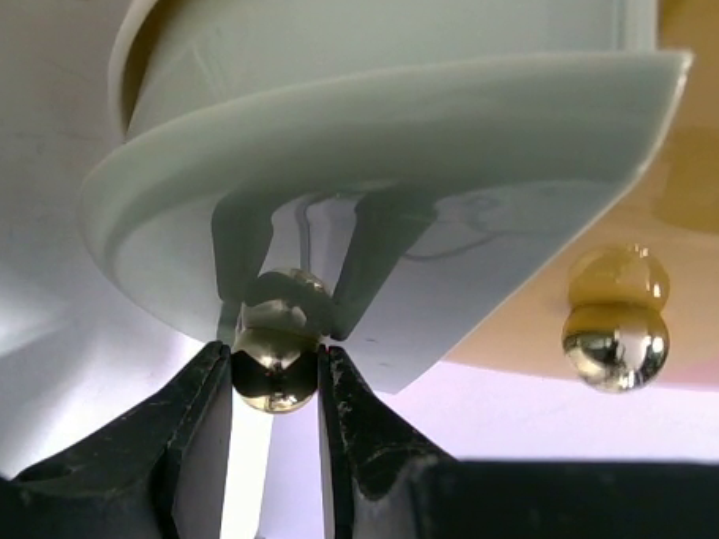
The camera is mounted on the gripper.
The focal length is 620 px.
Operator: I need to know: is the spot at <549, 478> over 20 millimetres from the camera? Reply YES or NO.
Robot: YES
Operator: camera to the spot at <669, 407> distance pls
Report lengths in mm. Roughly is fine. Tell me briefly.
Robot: About 678 millimetres.
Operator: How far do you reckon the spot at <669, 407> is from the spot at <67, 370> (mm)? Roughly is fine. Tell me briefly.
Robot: Estimated: 667 millimetres.
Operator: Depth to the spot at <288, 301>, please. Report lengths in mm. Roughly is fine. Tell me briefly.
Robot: The depth is 123 millimetres.
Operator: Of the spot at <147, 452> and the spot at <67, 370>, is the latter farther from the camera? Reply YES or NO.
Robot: YES
